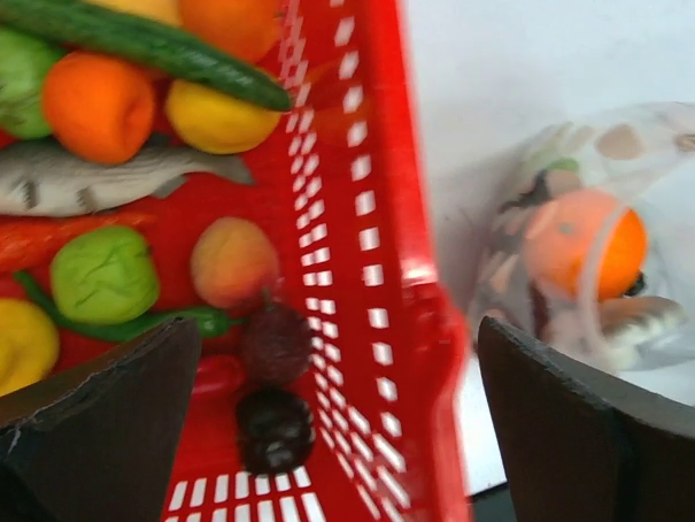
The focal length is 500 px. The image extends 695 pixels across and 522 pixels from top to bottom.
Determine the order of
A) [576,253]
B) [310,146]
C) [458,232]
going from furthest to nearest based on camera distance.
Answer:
[458,232]
[310,146]
[576,253]

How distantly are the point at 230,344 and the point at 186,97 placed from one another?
181 millimetres

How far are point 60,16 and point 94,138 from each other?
72 mm

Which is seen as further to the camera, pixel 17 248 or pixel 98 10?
pixel 17 248

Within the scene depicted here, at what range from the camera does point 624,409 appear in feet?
0.256

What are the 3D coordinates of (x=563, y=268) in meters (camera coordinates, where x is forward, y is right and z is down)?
(0.283, 0.122, 0.005)

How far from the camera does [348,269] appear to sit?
0.253 m

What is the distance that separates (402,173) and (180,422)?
0.359ft

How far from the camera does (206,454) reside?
1.208 ft

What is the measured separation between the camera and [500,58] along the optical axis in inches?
17.67

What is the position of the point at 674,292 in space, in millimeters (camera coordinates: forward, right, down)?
(460, 303, 29)

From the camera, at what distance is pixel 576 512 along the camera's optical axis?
8.6 cm

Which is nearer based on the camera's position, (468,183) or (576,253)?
(576,253)

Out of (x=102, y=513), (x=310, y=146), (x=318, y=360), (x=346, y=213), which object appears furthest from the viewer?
(x=318, y=360)

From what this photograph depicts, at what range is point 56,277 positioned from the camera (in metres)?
0.311

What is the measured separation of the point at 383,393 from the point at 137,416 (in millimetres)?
128

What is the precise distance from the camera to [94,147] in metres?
0.319

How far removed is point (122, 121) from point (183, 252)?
0.344 feet

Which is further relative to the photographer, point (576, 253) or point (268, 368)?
point (268, 368)

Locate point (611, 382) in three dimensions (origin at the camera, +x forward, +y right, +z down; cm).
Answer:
(9.6, 5.1, 2.3)

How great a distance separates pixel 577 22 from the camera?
1.523 ft

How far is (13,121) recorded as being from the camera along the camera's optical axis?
0.319 metres

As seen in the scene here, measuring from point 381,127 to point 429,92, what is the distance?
0.279m
